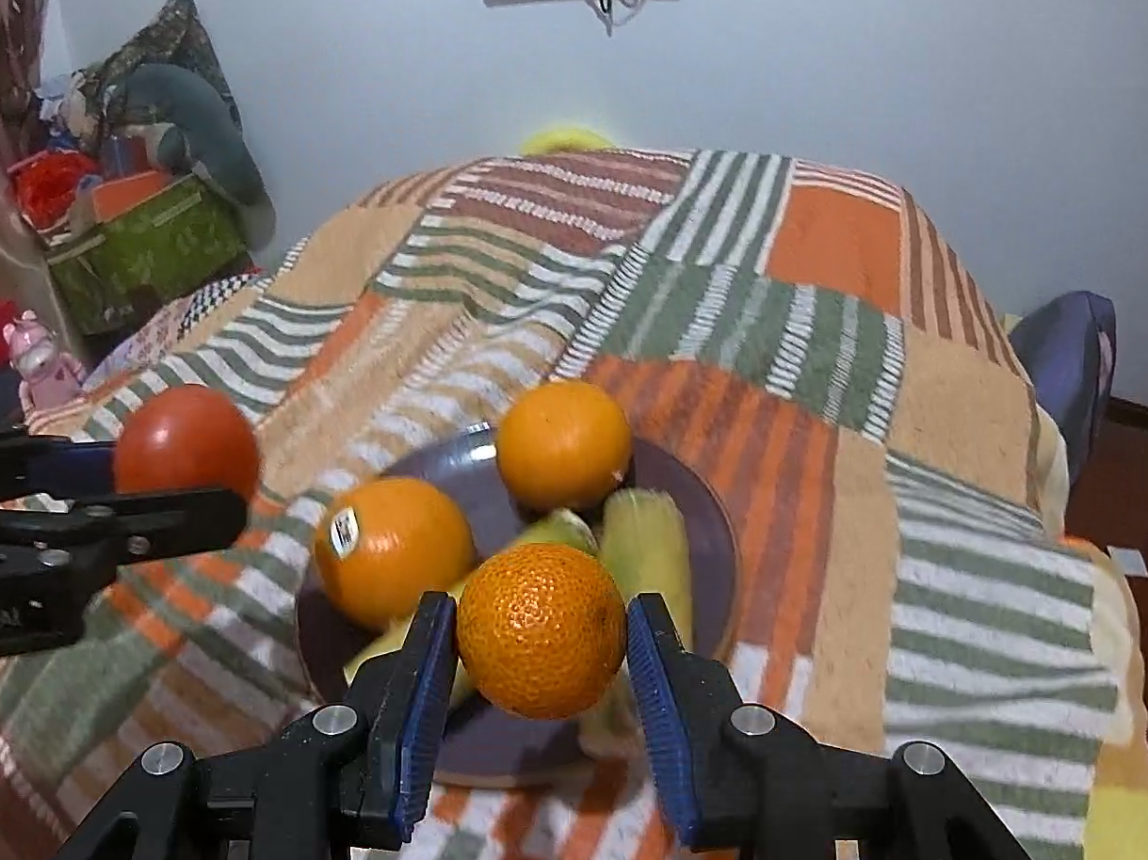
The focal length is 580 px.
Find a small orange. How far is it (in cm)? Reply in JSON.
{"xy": [541, 634], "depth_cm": 10.4}
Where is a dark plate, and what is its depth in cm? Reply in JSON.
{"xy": [488, 744], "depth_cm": 18.8}
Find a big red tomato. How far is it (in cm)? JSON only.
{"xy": [185, 438], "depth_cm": 14.0}
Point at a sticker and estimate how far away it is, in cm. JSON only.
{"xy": [342, 532], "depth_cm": 21.5}
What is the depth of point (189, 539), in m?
0.13
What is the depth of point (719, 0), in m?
0.82
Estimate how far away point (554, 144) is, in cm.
111.9
